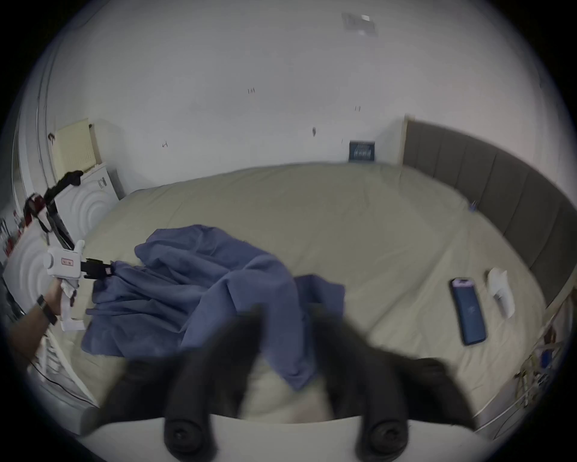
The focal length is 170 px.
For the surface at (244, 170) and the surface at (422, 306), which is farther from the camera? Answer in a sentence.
I'd go with the surface at (244, 170).
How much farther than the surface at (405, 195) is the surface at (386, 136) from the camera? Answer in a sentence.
Depth difference is 36.4 centimetres.
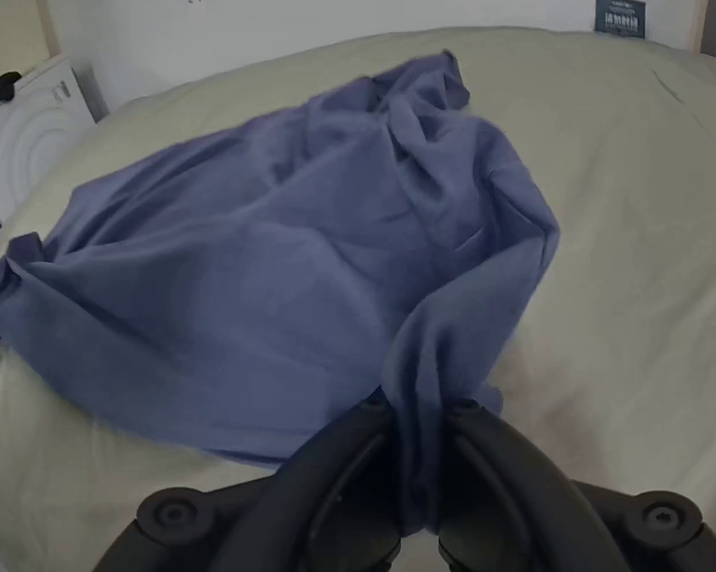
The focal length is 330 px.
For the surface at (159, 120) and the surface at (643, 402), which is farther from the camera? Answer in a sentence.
I'd go with the surface at (159, 120).
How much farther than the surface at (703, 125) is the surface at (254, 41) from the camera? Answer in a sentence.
Depth difference is 59.3 centimetres.
